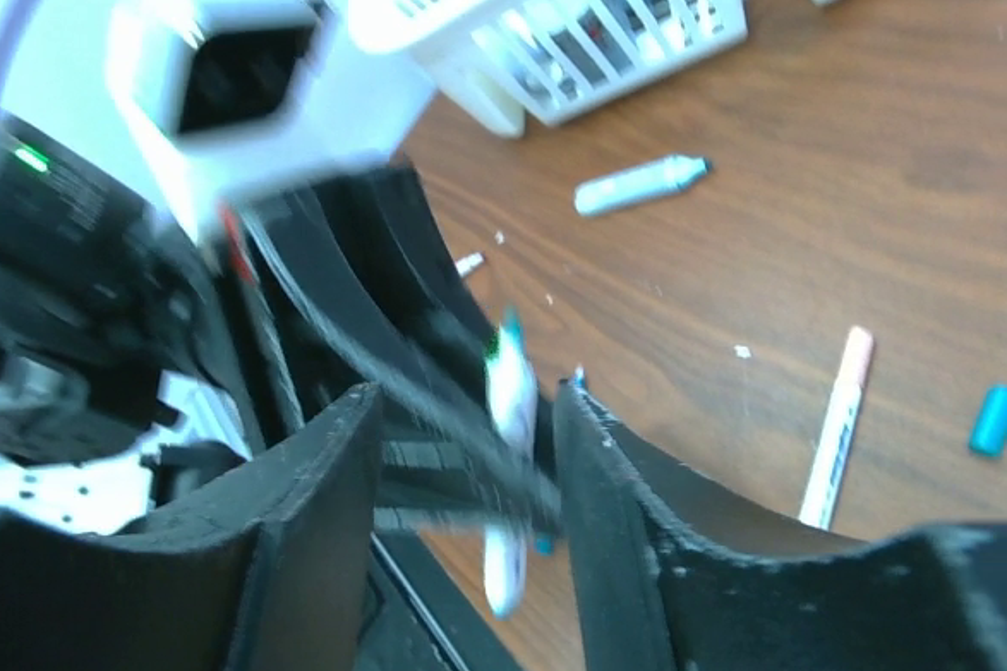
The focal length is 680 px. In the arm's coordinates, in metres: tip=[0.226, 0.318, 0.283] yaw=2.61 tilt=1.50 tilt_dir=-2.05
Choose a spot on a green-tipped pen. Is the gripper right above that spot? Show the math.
Green-tipped pen: pixel (512, 392)
Spot straight below the gripper: (801, 602)
Offset right in the picture ≈ -0.005 m
Offset up in the picture ≈ 0.014 m
Picture right, in the arm's axes = (cos(yaw), sin(yaw)) = (cos(2.61), sin(2.61)) = (-0.862, 0.507)
Picture up, in the arm's axes = (-sin(yaw), cos(yaw)) = (-0.507, -0.862)
Move = offset right × picture right + offset up × picture up = -0.005 × (-0.862, 0.507) + 0.014 × (-0.507, -0.862) = (-0.003, -0.015) m
Goal = tip + move = (0.226, 0.318) + (-0.003, -0.015) = (0.223, 0.303) m
Length of the move = √((-0.003)² + (-0.015)²) = 0.015 m
Lined up (within 0.02 m)? 0.015 < 0.02, so yes
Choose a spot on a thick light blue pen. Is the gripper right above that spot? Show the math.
Thick light blue pen: pixel (640, 186)
Spot straight below the gripper: (801, 602)
Offset right in the picture ≈ -0.029 m
Offset up in the picture ≈ 0.276 m
Picture right, in the arm's axes = (cos(yaw), sin(yaw)) = (cos(2.61), sin(2.61)) = (-0.862, 0.507)
Picture up, in the arm's axes = (-sin(yaw), cos(yaw)) = (-0.507, -0.862)
Move = offset right × picture right + offset up × picture up = -0.029 × (-0.862, 0.507) + 0.276 × (-0.507, -0.862) = (-0.115, -0.253) m
Goal = tip + move = (0.226, 0.318) + (-0.115, -0.253) = (0.111, 0.065) m
Length of the move = √((-0.115)² + (-0.253)²) = 0.278 m
Lined up (within 0.02 m)? 0.278 ≥ 0.02, so no
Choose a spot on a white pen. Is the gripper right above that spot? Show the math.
White pen: pixel (836, 426)
Spot straight below the gripper: (801, 602)
Offset right in the picture ≈ 0.040 m
Offset up in the picture ≈ 0.077 m
Picture right, in the arm's axes = (cos(yaw), sin(yaw)) = (cos(2.61), sin(2.61)) = (-0.862, 0.507)
Picture up, in the arm's axes = (-sin(yaw), cos(yaw)) = (-0.507, -0.862)
Move = offset right × picture right + offset up × picture up = 0.040 × (-0.862, 0.507) + 0.077 × (-0.507, -0.862) = (-0.074, -0.046) m
Goal = tip + move = (0.226, 0.318) + (-0.074, -0.046) = (0.152, 0.272) m
Length of the move = √((-0.074)² + (-0.046)²) = 0.087 m
Lined up (within 0.02 m)? 0.087 ≥ 0.02, so no
